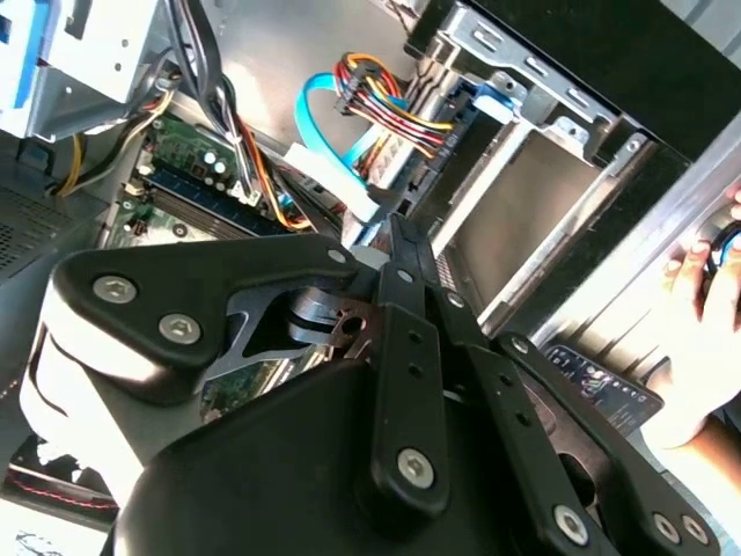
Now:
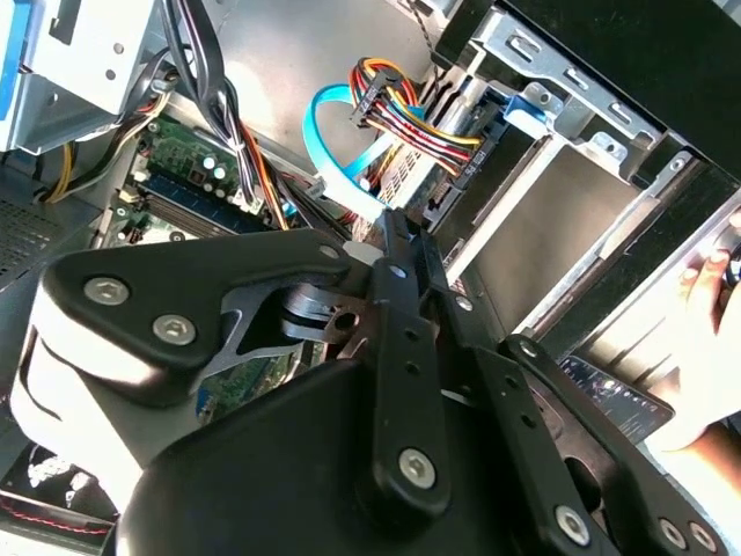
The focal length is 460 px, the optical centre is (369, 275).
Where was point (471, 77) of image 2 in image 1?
[448, 70]
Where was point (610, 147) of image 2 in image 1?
[573, 131]
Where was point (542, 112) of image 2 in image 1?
[508, 99]
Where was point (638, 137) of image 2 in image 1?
[596, 120]
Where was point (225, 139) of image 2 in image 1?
[224, 133]
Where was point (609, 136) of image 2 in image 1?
[571, 120]
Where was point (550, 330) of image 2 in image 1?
[523, 303]
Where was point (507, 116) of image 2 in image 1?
[476, 102]
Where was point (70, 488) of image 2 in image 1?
[76, 467]
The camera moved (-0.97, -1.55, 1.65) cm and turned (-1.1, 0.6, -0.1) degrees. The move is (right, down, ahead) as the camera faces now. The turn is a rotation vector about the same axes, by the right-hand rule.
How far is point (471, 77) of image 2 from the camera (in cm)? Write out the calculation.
Match in image 1: (448, 70)
Lens distortion: small
Without the rotation = (448, 70) rotated by (1.1, -0.6, 0.1) degrees = (444, 60)
Disparity in x = 444 − 471 = -27 px
Pixels from centre = 444 − 369 = 75 px
Depth = (focal length × move right − pixels from centre × move ahead) / disparity = (460 × (-0.97) − 75 × 1.65) / (-27) = (-446.2 − 123.75) / (-27) = -569.95 / (-27) = 21.1 cm
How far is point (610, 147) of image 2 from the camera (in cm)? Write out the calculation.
Match in image 1: (573, 131)
Lens distortion: small
Without the rotation = (573, 131) rotated by (1.1, -0.6, 0.1) degrees = (569, 122)
Disparity in x = 569 − 610 = -41 px
Pixels from centre = 569 − 369 = 200 px
Depth = (focal length × move right − pixels from centre × move ahead) / disparity = (460 × (-0.97) − 200 × 1.65) / (-41) = (-446.2 − 330) / (-41) = -776.2 / (-41) = 18.9 cm
